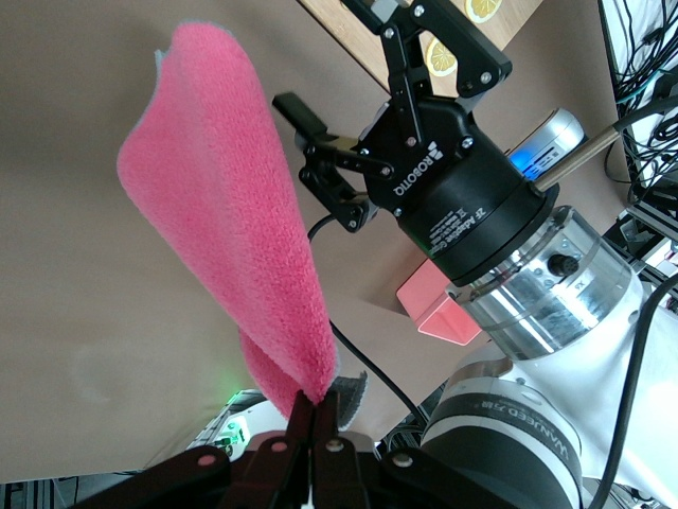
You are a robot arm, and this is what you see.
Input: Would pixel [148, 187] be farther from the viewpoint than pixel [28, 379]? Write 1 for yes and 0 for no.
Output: 0
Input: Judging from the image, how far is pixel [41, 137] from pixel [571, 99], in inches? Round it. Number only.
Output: 32
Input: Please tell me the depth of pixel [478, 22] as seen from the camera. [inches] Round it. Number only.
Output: 21
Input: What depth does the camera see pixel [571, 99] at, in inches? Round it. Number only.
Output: 30
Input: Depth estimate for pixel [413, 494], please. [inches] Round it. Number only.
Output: 4
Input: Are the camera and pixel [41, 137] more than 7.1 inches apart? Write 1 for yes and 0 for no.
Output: 1
